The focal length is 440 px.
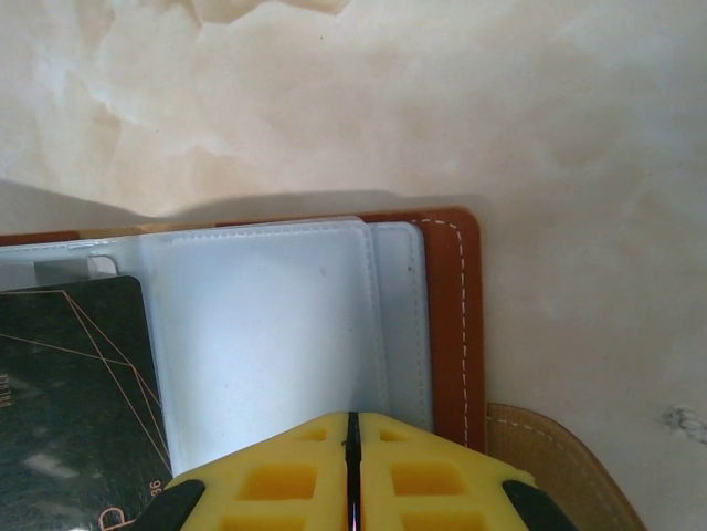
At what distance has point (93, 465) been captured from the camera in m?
0.110

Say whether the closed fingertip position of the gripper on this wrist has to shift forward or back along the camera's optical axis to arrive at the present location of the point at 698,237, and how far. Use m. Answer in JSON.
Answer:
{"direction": "back", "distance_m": 0.020}

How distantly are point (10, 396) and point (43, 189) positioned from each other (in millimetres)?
59

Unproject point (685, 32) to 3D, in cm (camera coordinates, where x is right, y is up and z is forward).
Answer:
(5.4, 3.9, 7.0)

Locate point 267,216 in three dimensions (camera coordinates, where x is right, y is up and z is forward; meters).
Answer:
(-0.020, 0.013, 0.102)

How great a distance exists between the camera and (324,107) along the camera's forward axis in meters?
0.093

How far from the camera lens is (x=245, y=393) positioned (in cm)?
10.6

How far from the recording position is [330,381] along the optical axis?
0.319 feet

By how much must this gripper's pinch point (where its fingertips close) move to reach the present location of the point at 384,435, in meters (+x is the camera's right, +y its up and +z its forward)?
(0.005, 0.005, -0.013)

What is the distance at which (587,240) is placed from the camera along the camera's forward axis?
0.080 meters

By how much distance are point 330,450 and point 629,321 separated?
0.193 ft

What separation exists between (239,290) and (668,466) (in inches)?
3.69

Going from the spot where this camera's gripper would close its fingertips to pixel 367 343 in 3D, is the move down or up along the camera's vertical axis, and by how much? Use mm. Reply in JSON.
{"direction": "up", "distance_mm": 20}

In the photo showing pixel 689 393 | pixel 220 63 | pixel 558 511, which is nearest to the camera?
pixel 558 511

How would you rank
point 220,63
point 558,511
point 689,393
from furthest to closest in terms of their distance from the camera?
1. point 220,63
2. point 689,393
3. point 558,511

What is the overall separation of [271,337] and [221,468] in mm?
37

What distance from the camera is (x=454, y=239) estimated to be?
0.281 feet

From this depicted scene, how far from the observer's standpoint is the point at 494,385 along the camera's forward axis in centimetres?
9.0

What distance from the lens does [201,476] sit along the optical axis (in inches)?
2.56

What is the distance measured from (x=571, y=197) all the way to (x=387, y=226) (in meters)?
0.035

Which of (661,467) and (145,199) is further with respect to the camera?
(145,199)

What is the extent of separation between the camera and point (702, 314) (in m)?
0.075

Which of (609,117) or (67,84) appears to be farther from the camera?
(67,84)

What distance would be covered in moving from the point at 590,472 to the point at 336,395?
0.053m

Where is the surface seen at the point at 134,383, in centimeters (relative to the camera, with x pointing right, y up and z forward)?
(-5.7, -2.9, 11.2)

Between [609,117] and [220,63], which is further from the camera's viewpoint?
[220,63]

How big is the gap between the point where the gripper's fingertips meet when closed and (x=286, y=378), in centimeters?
2.1
